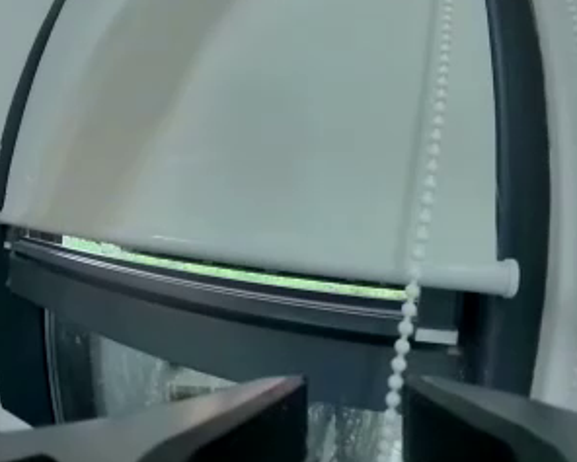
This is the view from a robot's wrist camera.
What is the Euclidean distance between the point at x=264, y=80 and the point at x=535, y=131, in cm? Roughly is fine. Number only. 21
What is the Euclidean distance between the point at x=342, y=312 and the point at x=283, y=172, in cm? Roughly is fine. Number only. 12
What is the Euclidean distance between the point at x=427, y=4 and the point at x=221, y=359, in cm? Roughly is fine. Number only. 37
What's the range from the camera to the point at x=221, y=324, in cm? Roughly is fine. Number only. 28
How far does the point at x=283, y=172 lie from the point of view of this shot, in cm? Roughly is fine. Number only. 21
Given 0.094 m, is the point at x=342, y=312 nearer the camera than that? No.
